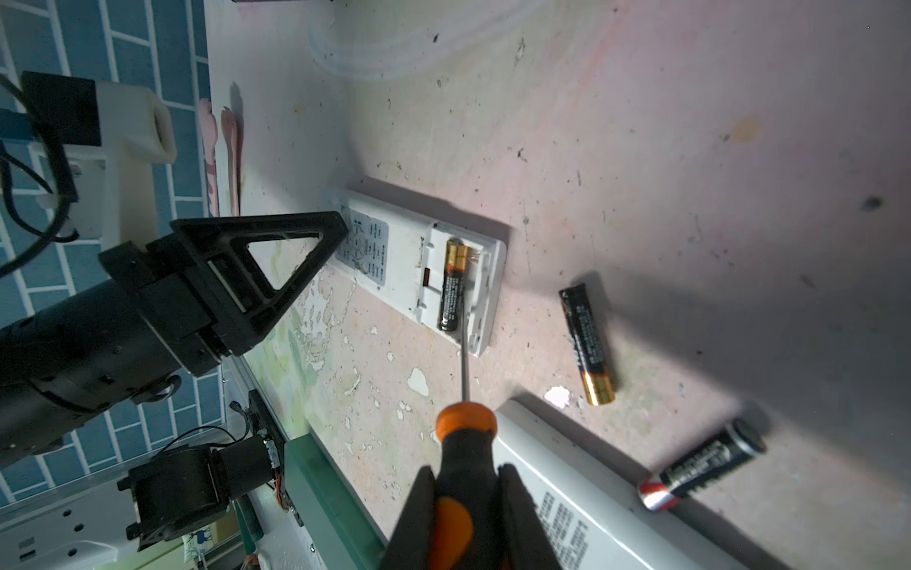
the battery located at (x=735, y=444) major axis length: 42 mm
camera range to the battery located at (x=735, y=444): 94 mm
